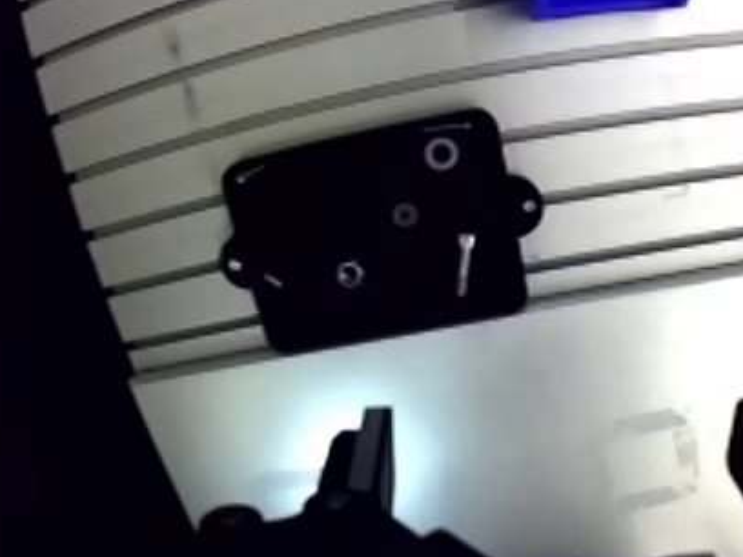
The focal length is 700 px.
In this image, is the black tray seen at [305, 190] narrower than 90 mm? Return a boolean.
false
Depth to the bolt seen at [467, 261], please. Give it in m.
around 0.504 m
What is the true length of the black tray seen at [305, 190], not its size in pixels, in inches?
around 9.6 in
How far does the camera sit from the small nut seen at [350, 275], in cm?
around 51.3 cm
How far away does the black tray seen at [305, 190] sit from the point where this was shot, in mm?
around 488 mm
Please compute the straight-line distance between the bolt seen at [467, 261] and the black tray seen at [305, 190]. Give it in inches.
around 5.0 in
